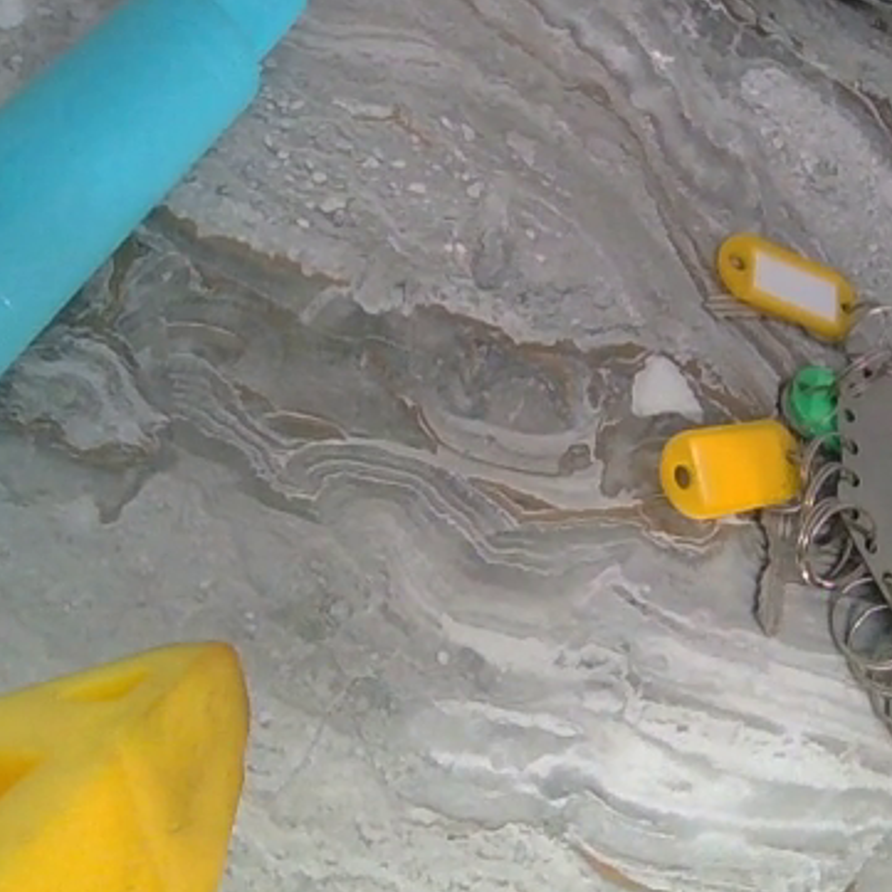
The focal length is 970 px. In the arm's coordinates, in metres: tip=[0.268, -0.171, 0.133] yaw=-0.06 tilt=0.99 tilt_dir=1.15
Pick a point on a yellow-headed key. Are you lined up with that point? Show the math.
Yellow-headed key: pixel (764, 275)
Going straight down, the gripper lands at: (304, 741)
Error right in the image ≈ 0.114 m
Error up in the image ≈ 0.127 m
Image right, in the arm's axes = (cos(yaw), sin(yaw)) = (cos(-0.06), sin(-0.06)) = (0.998, -0.060)
Image up, in the arm's axes = (-sin(yaw), cos(yaw)) = (0.060, 0.998)
Move = error right × image right + error up × image up = 0.114 × (0.998, -0.060) + 0.127 × (0.060, 0.998) = (0.121, 0.120) m
Target = tip + move = (0.268, -0.171) + (0.121, 0.120) = (0.389, -0.051) m
Distance to move = √(0.121² + 0.120²) = 0.170 m
Lined up (within 0.02 m)? 0.170 ≥ 0.02, so no
